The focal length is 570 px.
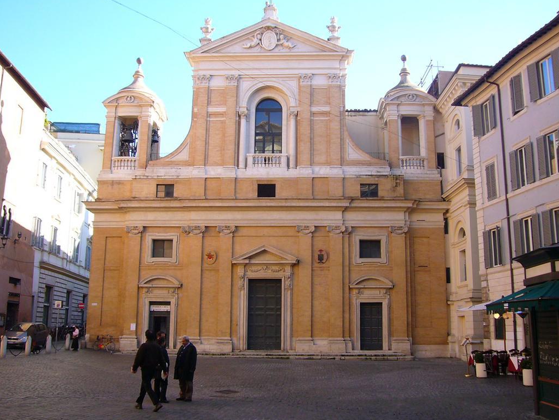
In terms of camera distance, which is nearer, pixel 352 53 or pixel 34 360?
pixel 34 360

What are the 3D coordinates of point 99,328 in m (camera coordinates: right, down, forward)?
(-10.17, 6.69, 32.12)

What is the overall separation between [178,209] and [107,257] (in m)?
5.18

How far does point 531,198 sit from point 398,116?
13.6 metres

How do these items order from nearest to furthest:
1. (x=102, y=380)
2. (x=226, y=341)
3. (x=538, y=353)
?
(x=538, y=353) < (x=102, y=380) < (x=226, y=341)

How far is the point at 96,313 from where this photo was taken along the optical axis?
106ft

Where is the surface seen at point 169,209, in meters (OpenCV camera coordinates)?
(-6.16, -0.01, 32.10)

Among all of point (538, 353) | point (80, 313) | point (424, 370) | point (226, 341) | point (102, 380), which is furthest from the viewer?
point (80, 313)

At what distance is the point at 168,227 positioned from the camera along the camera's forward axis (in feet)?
106

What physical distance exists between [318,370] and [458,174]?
13.2m

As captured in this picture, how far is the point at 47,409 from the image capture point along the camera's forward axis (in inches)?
467

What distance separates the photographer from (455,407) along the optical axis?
44.3 feet

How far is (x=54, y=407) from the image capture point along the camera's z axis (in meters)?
12.2

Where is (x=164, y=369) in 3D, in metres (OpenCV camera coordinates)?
(-2.52, 3.49, 12.43)

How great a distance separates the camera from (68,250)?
48.8m

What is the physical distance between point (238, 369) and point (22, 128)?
24521mm

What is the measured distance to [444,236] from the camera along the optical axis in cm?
3179

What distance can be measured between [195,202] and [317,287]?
8.23 m

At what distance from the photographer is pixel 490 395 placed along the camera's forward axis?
15.5 m

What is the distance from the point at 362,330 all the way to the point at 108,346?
14.0m

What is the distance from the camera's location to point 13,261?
121ft

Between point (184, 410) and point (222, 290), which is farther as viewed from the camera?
point (222, 290)
